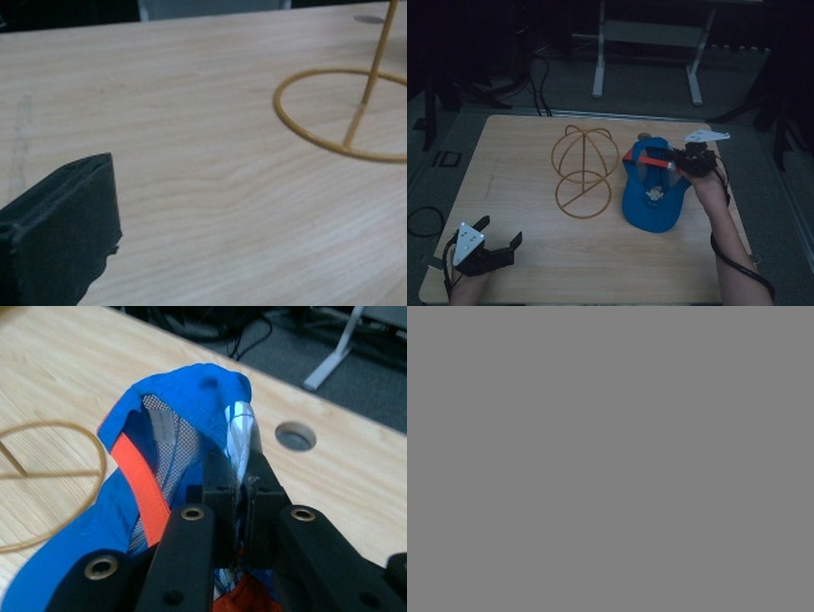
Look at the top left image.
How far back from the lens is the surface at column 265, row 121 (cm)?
Its depth is about 27.6 centimetres.
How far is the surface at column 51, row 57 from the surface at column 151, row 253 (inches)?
I'd say 12.0 inches.
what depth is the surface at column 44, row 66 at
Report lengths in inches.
The camera is 14.9 inches from the surface at column 44, row 66.
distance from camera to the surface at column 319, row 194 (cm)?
20.6 centimetres, roughly.
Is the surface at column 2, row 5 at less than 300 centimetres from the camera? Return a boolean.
True
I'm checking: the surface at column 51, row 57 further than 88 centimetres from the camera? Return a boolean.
False
